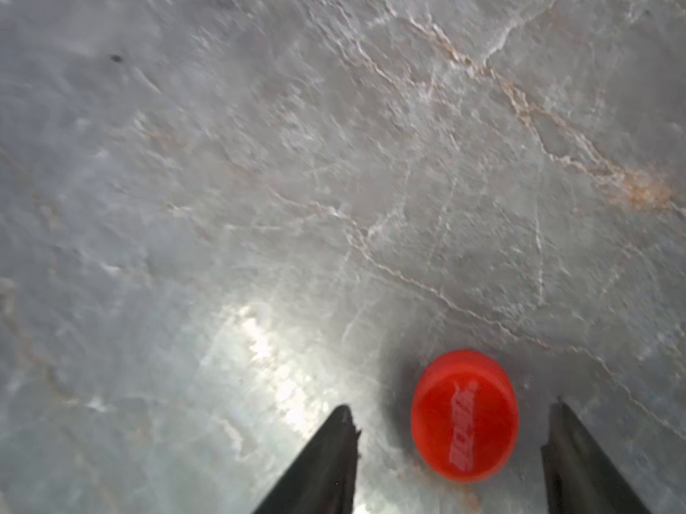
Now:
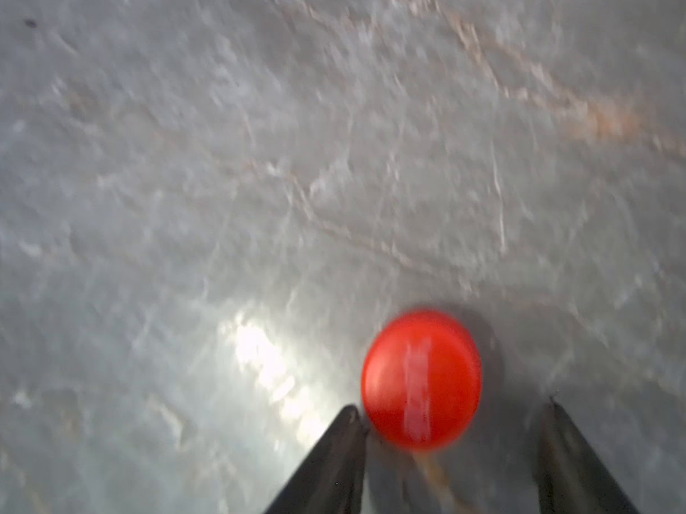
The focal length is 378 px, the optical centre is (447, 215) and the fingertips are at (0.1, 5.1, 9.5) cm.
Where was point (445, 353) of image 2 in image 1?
[488, 394]
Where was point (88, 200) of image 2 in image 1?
[164, 227]
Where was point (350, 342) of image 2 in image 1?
[399, 376]
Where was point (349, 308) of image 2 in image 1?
[398, 344]
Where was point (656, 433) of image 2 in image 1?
[669, 475]
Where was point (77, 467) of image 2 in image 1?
[145, 470]
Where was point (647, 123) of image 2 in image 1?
[677, 195]
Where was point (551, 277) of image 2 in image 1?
[582, 329]
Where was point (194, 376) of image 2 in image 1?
[256, 396]
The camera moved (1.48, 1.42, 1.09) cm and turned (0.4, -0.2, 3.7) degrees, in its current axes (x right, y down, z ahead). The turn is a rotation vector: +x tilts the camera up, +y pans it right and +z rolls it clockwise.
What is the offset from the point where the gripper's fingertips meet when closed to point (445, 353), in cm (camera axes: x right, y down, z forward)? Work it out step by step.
In image 1: (488, 394)
Lens distortion: small
Corrected for the turn = (488, 394) rotated by (-0.4, 0.2, -3.7) degrees = (501, 394)
Parallax in x = 501 - 445 = 56 px
Pixels from centre = 501 - 447 = 54 px
Depth = (focal length * move right - pixels from centre * move ahead) / parallax = (378 * 1.48 - 54 * 1.09) / 56 = (559.44 - 58.86) / 56 = 500.58 / 56 = 8.9 cm
Right of the camera ≈ -0.1 cm
Down from the camera ≈ 3.0 cm
From the fingertips = (right, down, depth) - fingertips = (-0.1, 3.0, 8.9) - (0.1, 5.1, 9.5) = (-0.2, -2.1, -0.6) cm
Would the fingertips close on that exact spot? no
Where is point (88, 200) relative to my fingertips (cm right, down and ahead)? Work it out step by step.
In image 1: (164, 227)
Lens distortion: small
Corrected for the turn = (164, 227) rotated by (-0.4, 0.2, -3.7) degrees = (167, 248)
Parallax in x = 167 - 88 = 79 px
Pixels from centre = 167 - 447 = -280 px
Depth = (focal length * move right - pixels from centre * move ahead) / parallax = (378 * 1.48 - (-280) * 1.09) / 79 = (559.44 - (-305.2)) / 79 = 864.64 / 79 = 10.9 cm
Right of the camera = (x - centre x) * depth / focal length = (88 - 447) * 10.9 / 378 = -10.4 cm
Down from the camera = (y - centre y) * depth / focal length = (200 - 215) * 10.9 / 378 = -0.4 cm
From the fingertips = (right, down, depth) - fingertips = (-10.4, -0.4, 10.9) - (0.1, 5.1, 9.5) = (-10.5, -5.5, 1.4) cm
Would the fingertips close on that exact spot? no
